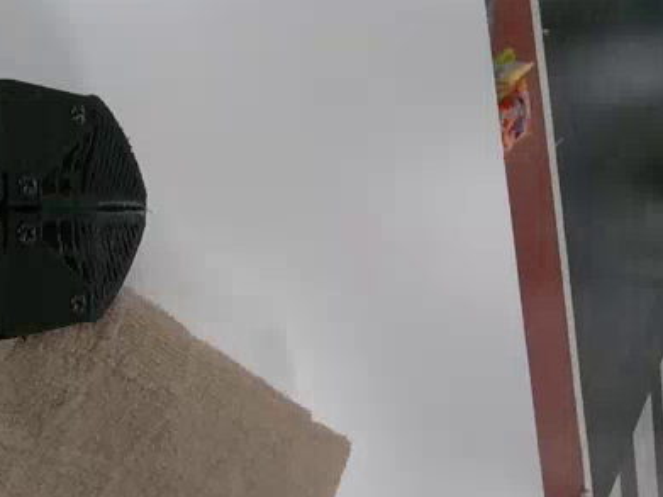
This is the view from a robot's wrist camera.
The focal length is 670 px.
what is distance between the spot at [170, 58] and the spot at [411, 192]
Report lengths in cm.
About 19.5cm.
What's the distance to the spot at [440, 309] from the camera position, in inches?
About 17.9in.
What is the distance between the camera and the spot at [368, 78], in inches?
The camera is 15.0in from the spot at [368, 78].
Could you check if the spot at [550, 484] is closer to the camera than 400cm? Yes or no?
Yes
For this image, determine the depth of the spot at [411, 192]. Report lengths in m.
The depth is 0.422m.
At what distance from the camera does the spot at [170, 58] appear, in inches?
Somewhere near 10.7in.
